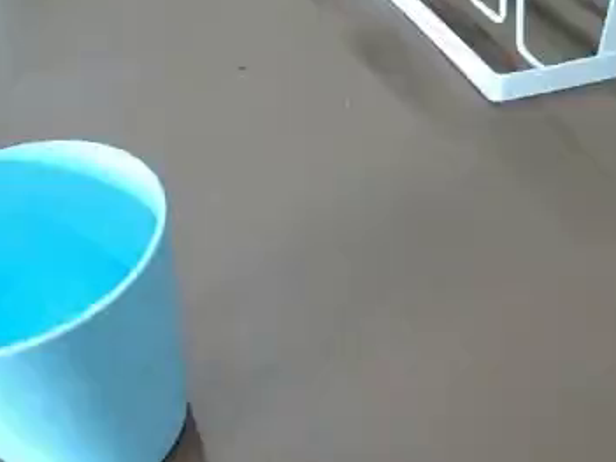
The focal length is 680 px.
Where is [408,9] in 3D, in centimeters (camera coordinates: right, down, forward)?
(5.8, -13.0, 40.7)

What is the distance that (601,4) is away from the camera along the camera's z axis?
0.402 m

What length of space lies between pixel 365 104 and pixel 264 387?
173mm

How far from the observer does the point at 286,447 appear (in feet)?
0.673

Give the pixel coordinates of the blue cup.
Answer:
(42,325)

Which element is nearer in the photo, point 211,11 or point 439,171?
point 439,171

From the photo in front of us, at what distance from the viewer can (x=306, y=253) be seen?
267 mm

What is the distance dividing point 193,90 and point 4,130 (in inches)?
3.98

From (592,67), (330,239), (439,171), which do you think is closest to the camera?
(330,239)

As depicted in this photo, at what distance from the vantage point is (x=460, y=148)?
1.019ft

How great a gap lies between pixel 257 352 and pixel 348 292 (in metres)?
0.041

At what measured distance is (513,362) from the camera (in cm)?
22.3

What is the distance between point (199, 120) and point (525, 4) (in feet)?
0.686

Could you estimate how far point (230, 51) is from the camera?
1.295 ft

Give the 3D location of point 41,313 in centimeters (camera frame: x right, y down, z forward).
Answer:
(-8.4, 2.6, 21.0)

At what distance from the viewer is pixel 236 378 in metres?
0.225

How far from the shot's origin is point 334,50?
0.387m

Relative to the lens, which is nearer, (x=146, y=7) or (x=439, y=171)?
(x=439, y=171)
